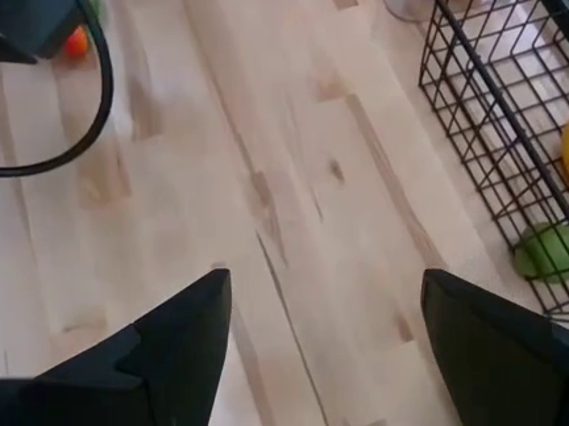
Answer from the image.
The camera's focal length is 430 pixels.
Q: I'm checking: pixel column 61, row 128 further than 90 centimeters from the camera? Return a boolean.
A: False
